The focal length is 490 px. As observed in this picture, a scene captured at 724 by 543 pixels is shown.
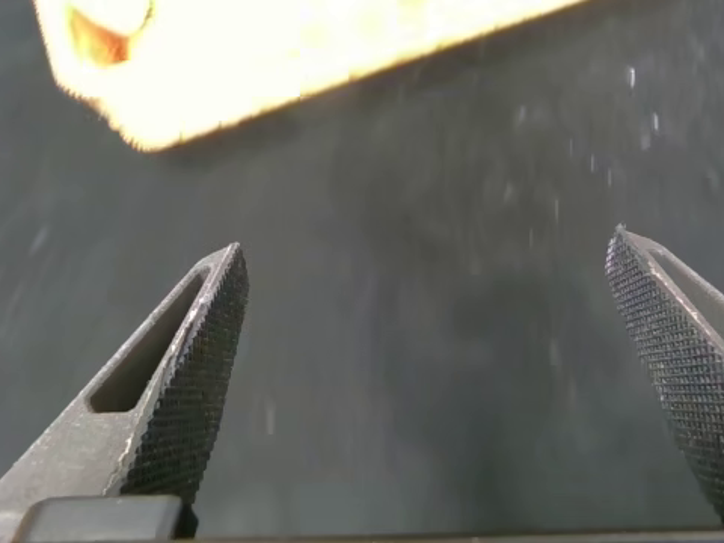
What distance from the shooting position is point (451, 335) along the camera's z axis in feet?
0.958

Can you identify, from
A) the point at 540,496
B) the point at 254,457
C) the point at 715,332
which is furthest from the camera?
the point at 254,457

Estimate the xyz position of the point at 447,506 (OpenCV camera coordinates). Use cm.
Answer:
(4.8, 13.1, 26.9)

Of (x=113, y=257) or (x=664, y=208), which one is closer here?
(x=664, y=208)

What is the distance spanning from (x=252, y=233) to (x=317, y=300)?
0.063 metres

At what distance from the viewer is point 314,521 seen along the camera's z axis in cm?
27.5

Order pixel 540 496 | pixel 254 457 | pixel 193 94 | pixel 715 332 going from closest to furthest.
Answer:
pixel 715 332, pixel 540 496, pixel 254 457, pixel 193 94

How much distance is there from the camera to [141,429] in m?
0.074

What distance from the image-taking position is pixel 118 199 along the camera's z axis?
33.8 centimetres

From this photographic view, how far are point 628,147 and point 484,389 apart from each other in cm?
18.4

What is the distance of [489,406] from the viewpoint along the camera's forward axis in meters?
0.280

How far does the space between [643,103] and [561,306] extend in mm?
152

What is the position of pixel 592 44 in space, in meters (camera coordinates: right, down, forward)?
(0.160, -0.158, 0.328)

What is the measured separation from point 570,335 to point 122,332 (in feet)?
0.910

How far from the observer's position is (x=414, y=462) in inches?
10.89

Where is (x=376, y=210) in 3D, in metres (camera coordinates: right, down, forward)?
(0.010, -0.040, 0.317)

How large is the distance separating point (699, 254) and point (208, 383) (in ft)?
1.008

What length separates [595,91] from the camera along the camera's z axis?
320mm

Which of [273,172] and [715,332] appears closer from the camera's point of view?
[715,332]

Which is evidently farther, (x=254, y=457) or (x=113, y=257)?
(x=113, y=257)

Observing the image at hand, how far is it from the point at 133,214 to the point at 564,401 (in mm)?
299

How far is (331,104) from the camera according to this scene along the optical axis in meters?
0.338

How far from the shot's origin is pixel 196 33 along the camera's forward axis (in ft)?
1.140
